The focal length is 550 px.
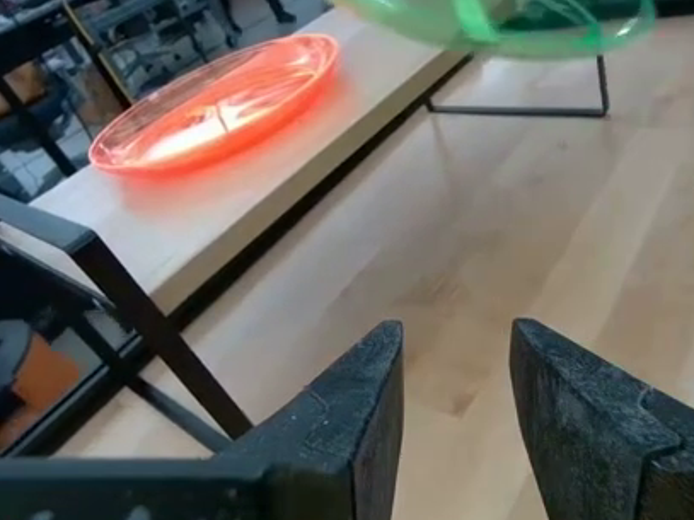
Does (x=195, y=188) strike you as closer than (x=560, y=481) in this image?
No

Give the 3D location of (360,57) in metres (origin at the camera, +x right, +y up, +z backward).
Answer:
(0.009, 0.128, -0.348)

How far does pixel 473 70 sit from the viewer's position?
0.648 metres

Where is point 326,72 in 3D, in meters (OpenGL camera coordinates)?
(-0.011, 0.105, -0.312)

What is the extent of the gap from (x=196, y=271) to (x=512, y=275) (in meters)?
0.216

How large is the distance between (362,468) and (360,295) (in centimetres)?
34.5

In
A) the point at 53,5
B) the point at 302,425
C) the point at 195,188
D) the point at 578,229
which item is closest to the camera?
the point at 302,425

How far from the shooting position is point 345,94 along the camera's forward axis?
0.305 meters

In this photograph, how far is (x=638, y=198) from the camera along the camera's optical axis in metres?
0.369

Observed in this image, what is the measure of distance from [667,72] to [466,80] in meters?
0.222

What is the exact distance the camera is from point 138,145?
0.339 meters

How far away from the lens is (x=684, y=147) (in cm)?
39.0

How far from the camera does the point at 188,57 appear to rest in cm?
372.9

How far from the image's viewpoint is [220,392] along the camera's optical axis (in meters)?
0.243

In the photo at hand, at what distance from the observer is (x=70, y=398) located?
42.1 centimetres

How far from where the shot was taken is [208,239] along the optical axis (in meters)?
0.233

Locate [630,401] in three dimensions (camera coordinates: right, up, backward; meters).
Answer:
(0.036, -0.018, -0.066)

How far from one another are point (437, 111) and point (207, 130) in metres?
0.331

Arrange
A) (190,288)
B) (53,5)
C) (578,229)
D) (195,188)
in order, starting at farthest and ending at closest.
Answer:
(53,5) > (578,229) > (195,188) > (190,288)

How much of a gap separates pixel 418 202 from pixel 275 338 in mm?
169

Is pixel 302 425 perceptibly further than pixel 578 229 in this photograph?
No

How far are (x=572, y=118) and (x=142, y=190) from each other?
0.372 metres

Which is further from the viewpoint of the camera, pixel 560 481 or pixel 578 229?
pixel 578 229
